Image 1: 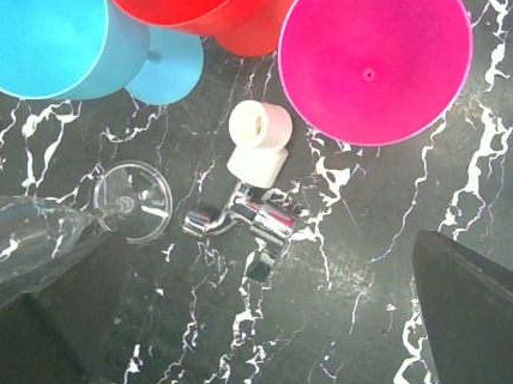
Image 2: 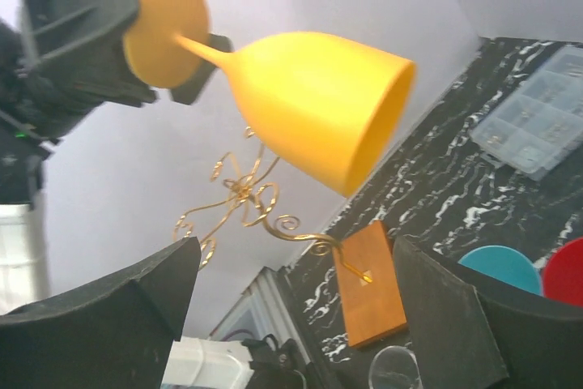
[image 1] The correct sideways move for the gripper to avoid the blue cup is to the right.
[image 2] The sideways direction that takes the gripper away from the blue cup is left.
